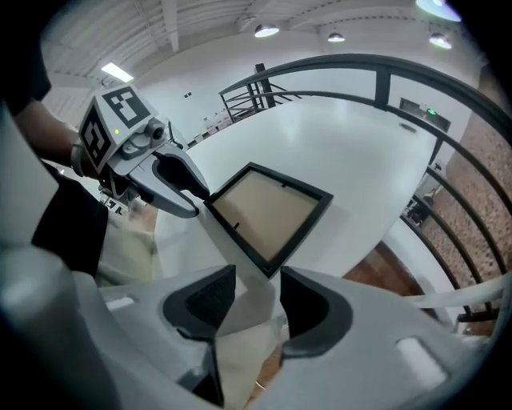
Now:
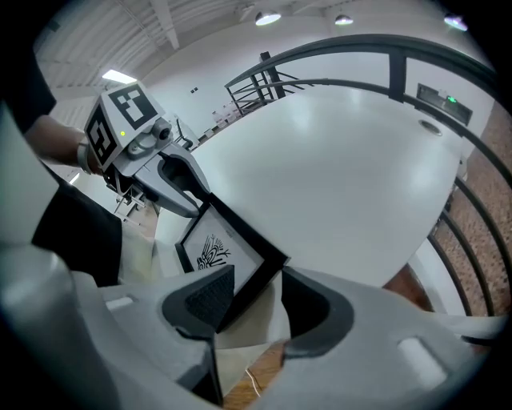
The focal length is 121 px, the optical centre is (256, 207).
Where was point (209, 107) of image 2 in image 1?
[200, 113]
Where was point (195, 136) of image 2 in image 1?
[185, 141]
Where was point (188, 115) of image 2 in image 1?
[179, 119]
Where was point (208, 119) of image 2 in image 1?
[198, 125]
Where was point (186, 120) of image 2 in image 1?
[177, 124]
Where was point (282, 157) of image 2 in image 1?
[298, 150]
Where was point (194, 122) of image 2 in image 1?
[185, 127]
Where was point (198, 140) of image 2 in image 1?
[187, 145]
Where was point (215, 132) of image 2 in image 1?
[205, 137]
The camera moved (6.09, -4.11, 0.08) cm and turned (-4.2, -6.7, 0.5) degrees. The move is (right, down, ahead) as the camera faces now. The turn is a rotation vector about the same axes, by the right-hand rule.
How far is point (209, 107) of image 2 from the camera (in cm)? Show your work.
Same point in image 1: (200, 113)
Lens distortion: too large to triangulate
Estimated depth ≈ 275.7 cm
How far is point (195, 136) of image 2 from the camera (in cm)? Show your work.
Same point in image 1: (185, 141)
Lens distortion: too large to triangulate
Estimated depth ≈ 315.1 cm
